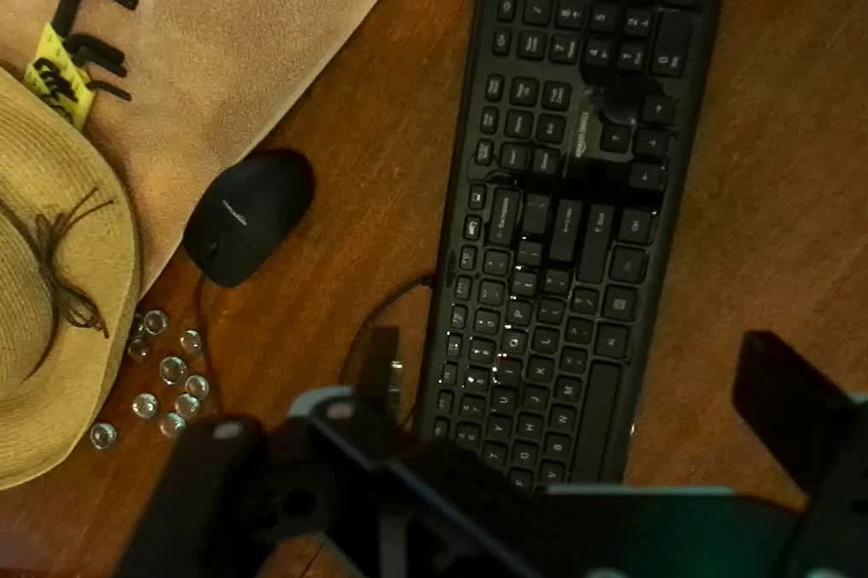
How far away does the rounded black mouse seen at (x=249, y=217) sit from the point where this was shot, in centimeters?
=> 41.2 cm or so.
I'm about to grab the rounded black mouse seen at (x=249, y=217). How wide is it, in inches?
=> 2.4 in wide.
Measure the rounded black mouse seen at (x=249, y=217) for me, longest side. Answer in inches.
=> About 4.2 in.
